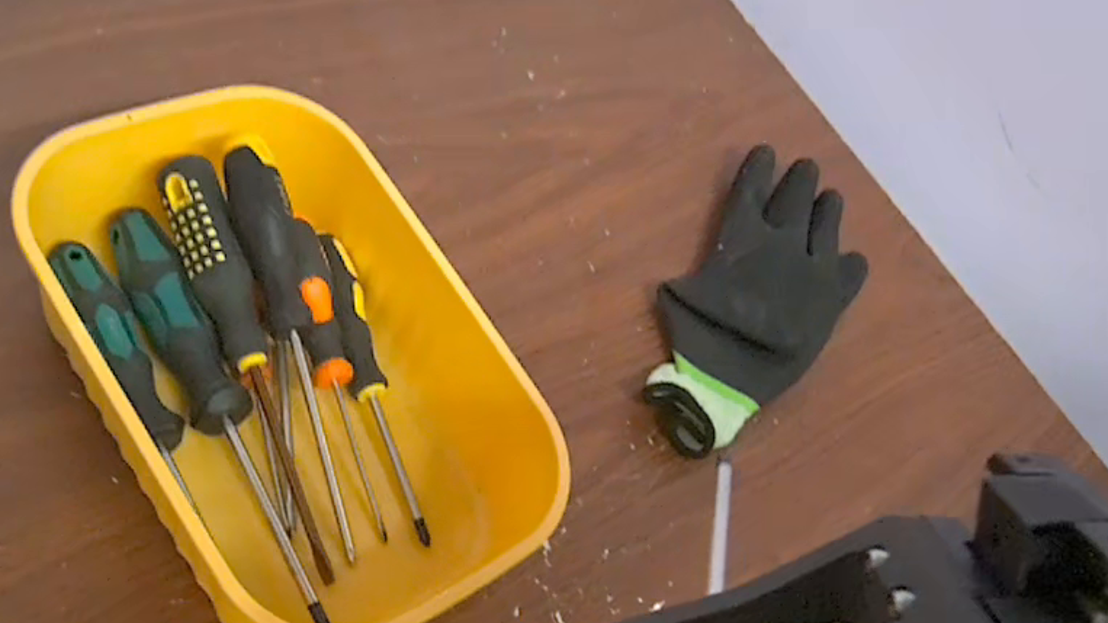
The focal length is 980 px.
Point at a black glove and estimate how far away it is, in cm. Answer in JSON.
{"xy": [750, 312], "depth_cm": 56.6}
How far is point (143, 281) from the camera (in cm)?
43.1
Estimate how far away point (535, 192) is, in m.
0.585
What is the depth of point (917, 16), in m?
0.705
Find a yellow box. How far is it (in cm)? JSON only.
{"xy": [488, 458], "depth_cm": 46.0}
